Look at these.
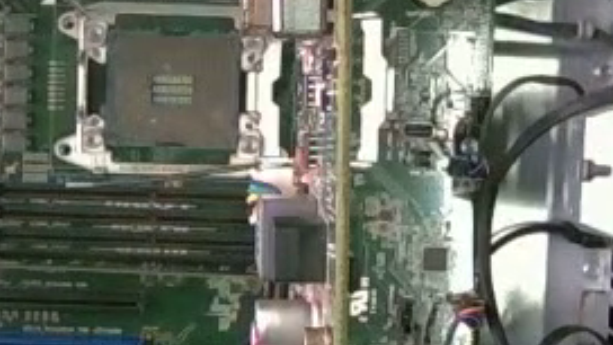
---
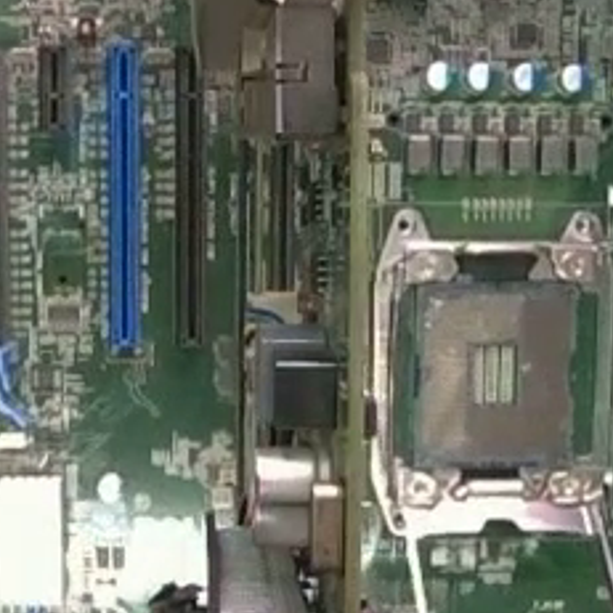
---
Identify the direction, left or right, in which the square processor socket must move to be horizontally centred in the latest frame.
left
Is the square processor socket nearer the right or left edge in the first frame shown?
left
